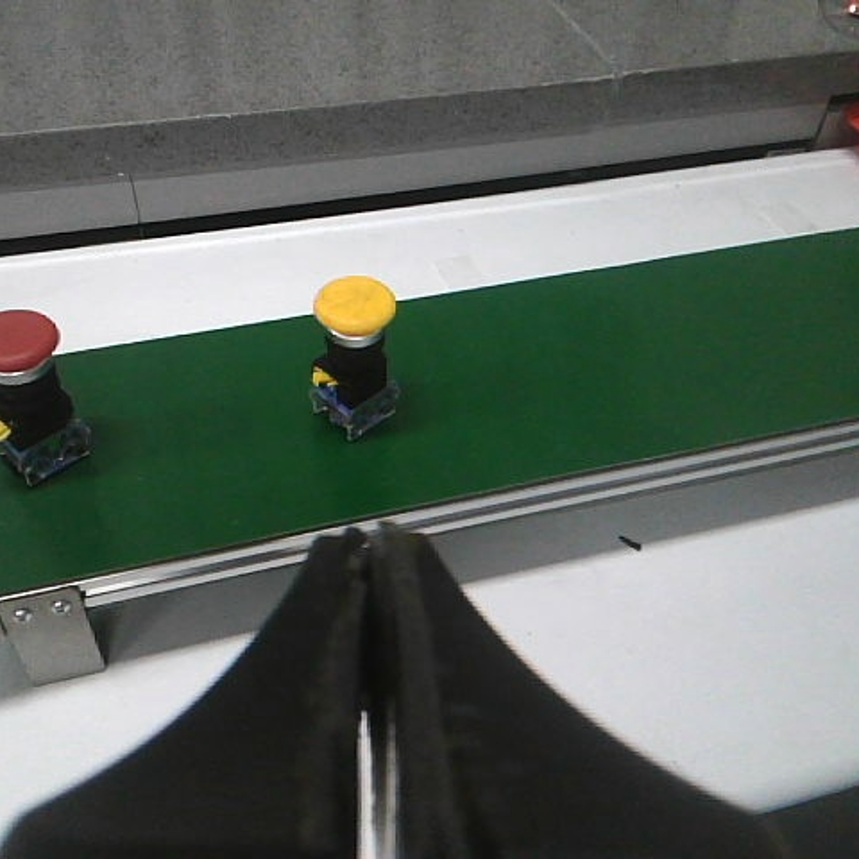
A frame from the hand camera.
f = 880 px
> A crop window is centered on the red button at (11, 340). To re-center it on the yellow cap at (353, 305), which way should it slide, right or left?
right
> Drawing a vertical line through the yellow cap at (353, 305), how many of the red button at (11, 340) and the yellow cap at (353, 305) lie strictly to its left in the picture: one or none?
one
